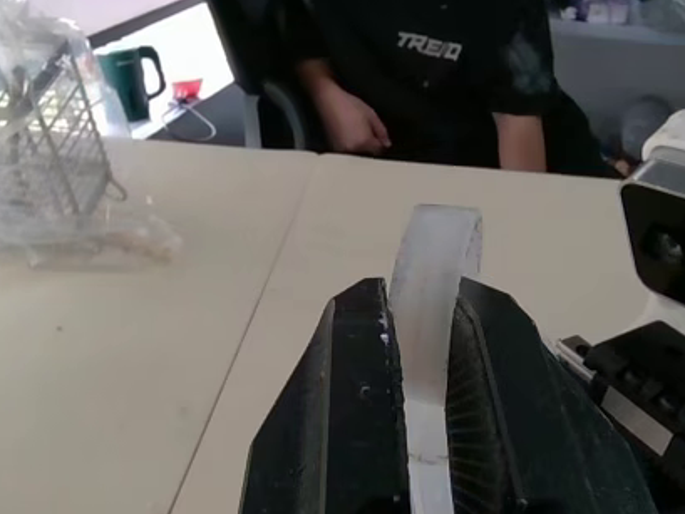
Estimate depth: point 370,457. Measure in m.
0.061 m

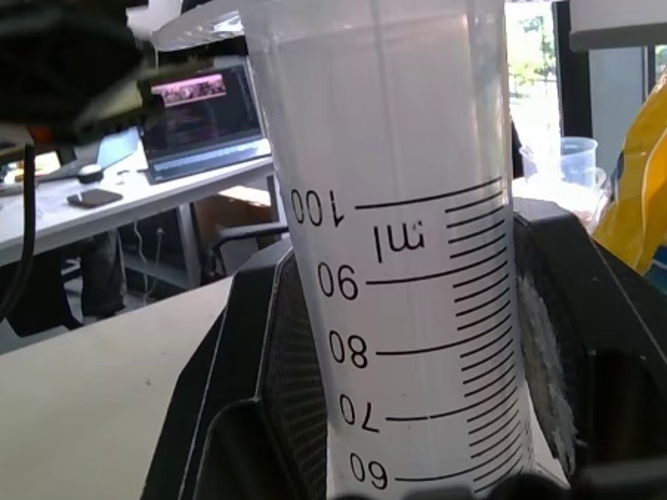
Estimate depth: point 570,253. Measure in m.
0.073 m

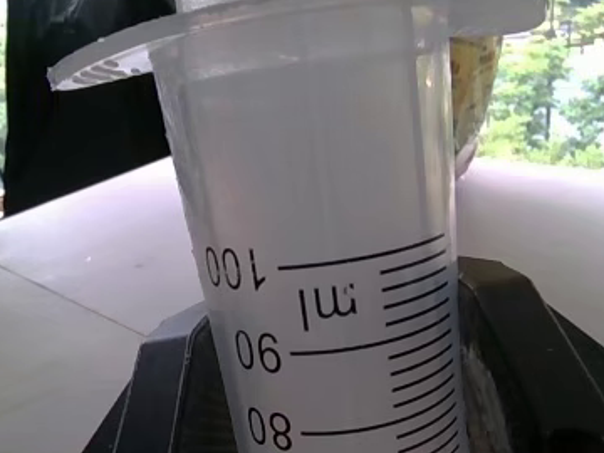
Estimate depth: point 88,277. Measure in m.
0.478 m

